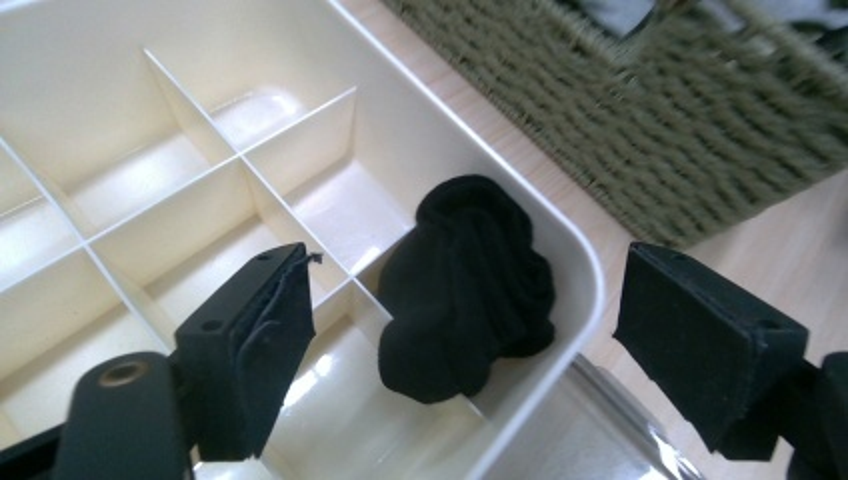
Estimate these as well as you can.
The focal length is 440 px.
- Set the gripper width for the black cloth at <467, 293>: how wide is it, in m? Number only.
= 0.061
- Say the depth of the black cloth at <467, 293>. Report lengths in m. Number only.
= 0.133
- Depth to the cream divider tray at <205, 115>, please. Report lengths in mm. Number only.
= 166
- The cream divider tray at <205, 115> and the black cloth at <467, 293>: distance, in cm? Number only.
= 12.2
